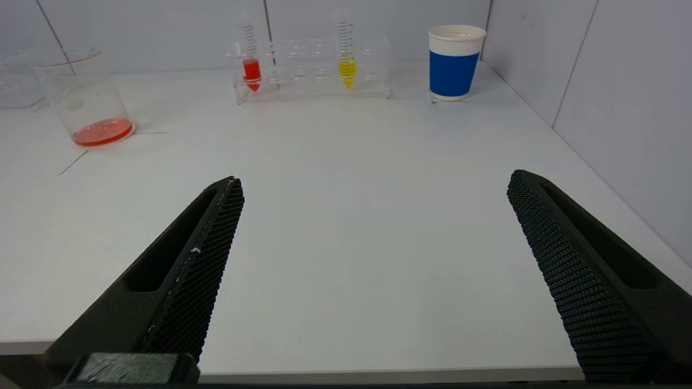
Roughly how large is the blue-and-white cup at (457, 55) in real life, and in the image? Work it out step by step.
True size ~ 11.1 cm
Edges: (457, 25), (457, 100)
Apparent size = 100 - 25 = 75 px
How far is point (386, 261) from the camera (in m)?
0.283
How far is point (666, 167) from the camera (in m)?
0.285
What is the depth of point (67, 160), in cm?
42.8
